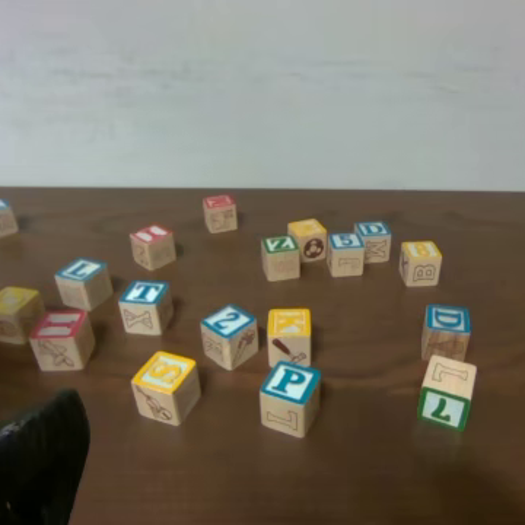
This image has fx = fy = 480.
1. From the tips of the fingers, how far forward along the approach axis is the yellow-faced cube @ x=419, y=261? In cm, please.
That'd be 31.7 centimetres.
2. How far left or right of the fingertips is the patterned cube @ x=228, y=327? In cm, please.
Around 6.6 centimetres to the left.
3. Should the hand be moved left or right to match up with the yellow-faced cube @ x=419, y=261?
The yellow-faced cube @ x=419, y=261? right.
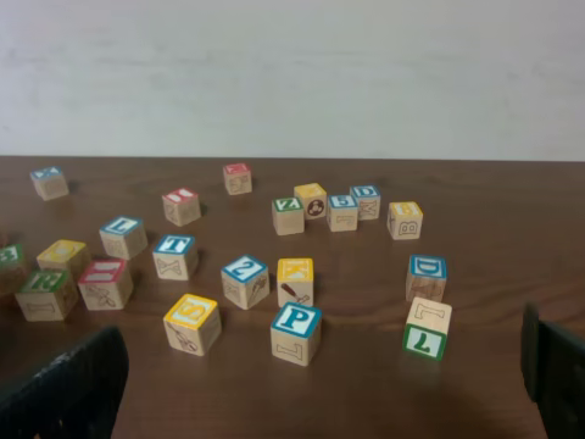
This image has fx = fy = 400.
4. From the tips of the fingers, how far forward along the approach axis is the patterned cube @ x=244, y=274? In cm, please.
That'd be 21.1 centimetres.
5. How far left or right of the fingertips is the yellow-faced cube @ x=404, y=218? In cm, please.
Around 8.8 centimetres to the right.
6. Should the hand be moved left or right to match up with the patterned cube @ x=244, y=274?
The patterned cube @ x=244, y=274? left.
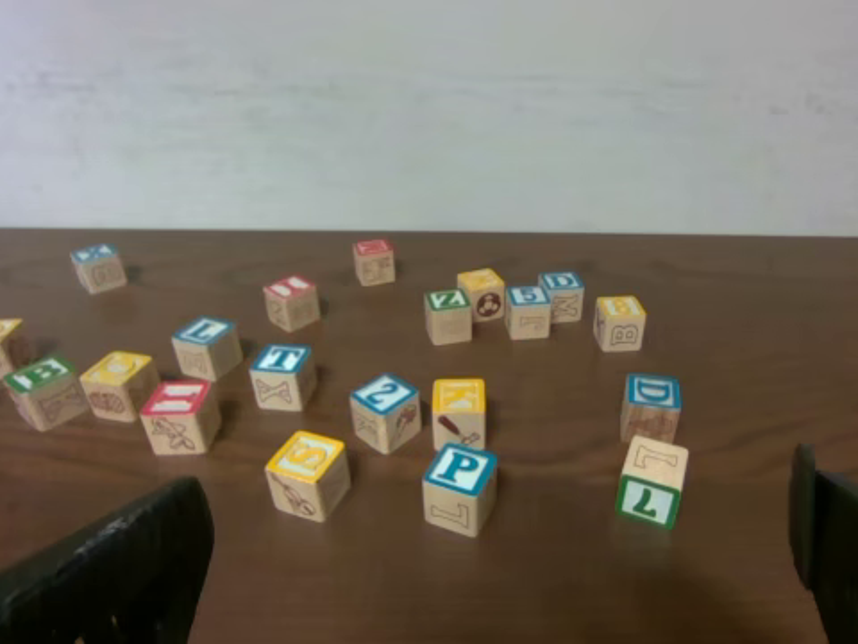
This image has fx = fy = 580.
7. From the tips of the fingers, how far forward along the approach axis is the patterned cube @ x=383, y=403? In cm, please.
That'd be 21.0 centimetres.
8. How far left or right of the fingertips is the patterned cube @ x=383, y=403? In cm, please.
Around 6.5 centimetres to the left.
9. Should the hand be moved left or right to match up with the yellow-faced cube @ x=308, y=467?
The yellow-faced cube @ x=308, y=467? left.
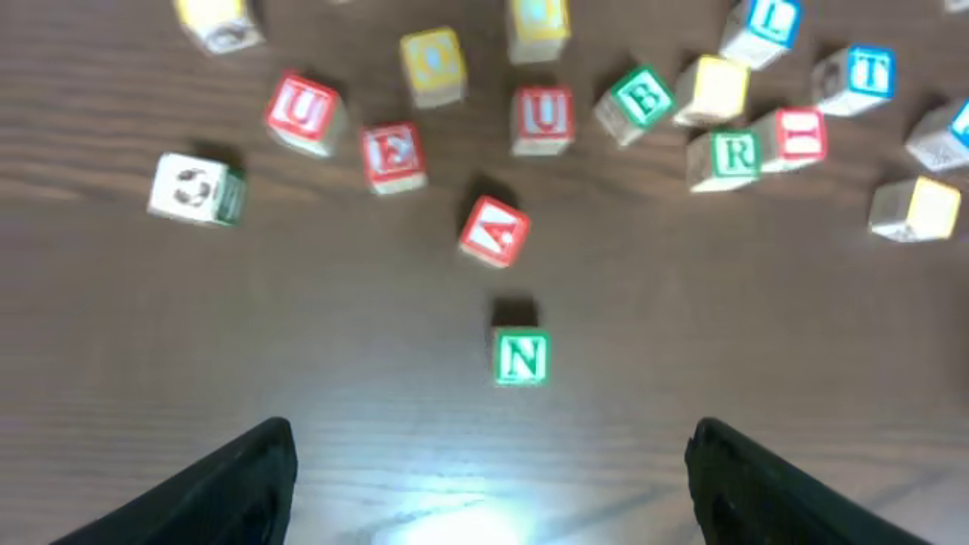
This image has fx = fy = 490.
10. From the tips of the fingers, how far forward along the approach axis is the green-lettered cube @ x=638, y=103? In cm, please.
That'd be 22.6 centimetres.
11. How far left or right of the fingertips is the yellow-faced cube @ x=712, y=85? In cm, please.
Around 13.1 centimetres to the right.
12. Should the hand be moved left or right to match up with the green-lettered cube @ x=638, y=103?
The green-lettered cube @ x=638, y=103? right.
